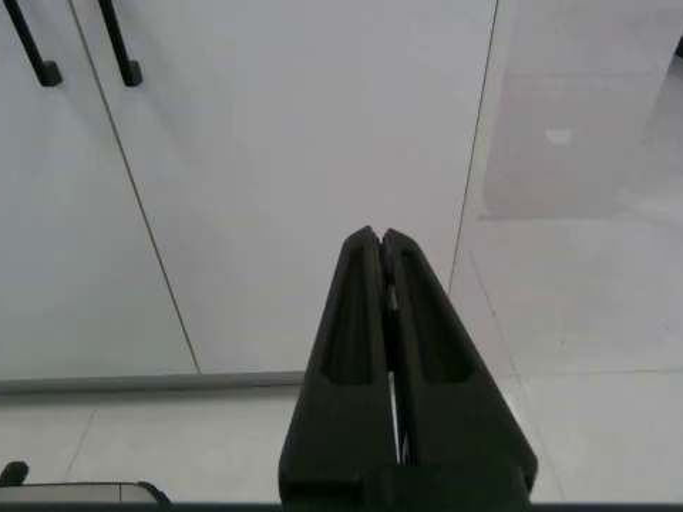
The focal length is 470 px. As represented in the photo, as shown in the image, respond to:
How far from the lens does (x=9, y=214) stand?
0.56 metres

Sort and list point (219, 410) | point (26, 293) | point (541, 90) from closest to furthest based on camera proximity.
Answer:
point (26, 293), point (219, 410), point (541, 90)

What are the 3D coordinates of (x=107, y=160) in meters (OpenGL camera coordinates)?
(-0.259, 0.106, -0.513)

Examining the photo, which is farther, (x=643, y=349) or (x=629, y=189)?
(x=629, y=189)

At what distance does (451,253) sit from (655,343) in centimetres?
58.9

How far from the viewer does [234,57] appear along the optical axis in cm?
44.3

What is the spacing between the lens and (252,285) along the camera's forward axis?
0.63m

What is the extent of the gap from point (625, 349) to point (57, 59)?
998 mm

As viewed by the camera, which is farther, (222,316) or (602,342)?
(602,342)

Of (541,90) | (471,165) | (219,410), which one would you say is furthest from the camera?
(541,90)

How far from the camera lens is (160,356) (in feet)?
2.39

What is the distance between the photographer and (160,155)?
509 millimetres

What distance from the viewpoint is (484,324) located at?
0.93 metres

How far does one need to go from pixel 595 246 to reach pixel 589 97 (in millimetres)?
348

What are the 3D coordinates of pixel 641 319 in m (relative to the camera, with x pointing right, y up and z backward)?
(0.612, -0.130, -0.941)

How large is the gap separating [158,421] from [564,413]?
2.281ft

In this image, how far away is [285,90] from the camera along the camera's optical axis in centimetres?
46.1

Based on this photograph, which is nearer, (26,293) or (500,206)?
(26,293)

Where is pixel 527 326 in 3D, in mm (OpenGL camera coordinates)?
(370, -142, -928)

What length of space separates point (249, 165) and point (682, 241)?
111.1cm

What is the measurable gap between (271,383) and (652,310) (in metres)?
0.79

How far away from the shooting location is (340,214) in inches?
21.82

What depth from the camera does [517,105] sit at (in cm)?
106.5
